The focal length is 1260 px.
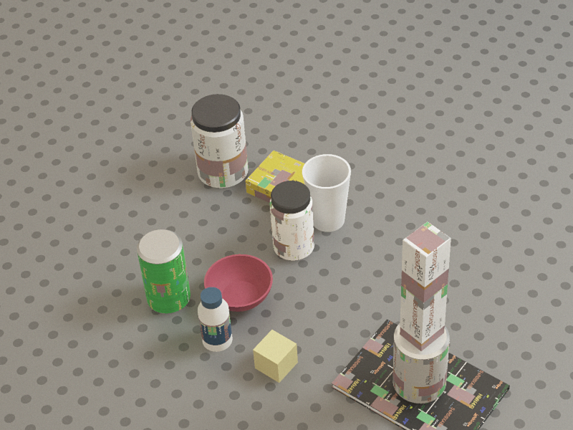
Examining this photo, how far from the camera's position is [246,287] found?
1903mm

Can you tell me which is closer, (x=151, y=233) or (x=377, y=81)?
(x=151, y=233)

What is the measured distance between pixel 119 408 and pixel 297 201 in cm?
39.4

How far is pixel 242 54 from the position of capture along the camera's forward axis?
7.493 ft

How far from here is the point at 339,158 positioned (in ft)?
6.35

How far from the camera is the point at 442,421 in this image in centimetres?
171.7

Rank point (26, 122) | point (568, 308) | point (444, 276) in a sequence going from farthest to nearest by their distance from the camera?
point (26, 122), point (568, 308), point (444, 276)

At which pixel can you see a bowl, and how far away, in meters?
(241, 281), 1.912 meters

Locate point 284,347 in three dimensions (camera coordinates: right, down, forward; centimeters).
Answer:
(-0.3, 18.6, 177.3)

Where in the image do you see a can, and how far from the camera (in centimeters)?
(163, 271), 180.5 centimeters

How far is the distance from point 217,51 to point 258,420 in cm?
80.5

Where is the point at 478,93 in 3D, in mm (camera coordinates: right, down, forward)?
(333, -210, 2182)

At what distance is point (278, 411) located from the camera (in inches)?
69.02

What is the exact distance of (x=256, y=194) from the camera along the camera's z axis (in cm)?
203.1

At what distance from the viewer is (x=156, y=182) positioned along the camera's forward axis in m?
2.07

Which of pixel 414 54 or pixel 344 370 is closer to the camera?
pixel 344 370

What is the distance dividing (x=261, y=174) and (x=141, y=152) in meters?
0.23

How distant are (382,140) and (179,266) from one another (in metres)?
0.47

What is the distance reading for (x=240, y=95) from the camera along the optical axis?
220.8 centimetres
